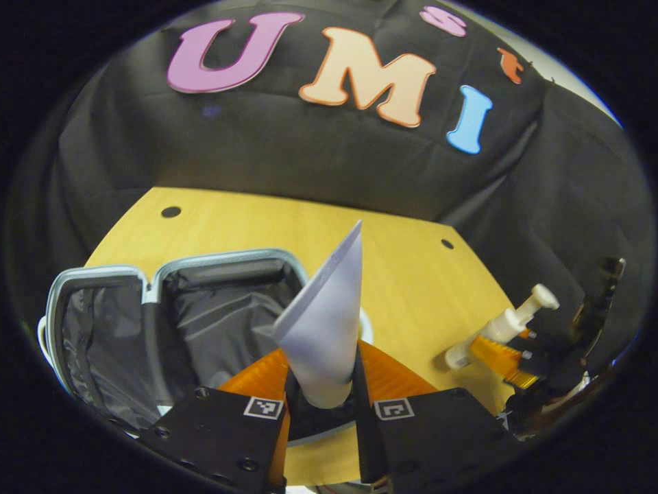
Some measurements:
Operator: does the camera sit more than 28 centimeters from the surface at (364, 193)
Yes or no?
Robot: Yes
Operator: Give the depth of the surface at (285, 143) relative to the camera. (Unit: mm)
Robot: 471
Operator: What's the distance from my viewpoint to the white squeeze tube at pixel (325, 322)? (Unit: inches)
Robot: 2.8
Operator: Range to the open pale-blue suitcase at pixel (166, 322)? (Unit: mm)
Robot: 205
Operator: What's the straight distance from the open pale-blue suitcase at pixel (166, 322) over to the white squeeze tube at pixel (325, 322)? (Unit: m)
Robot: 0.255
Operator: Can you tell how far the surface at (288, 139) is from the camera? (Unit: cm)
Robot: 46.4
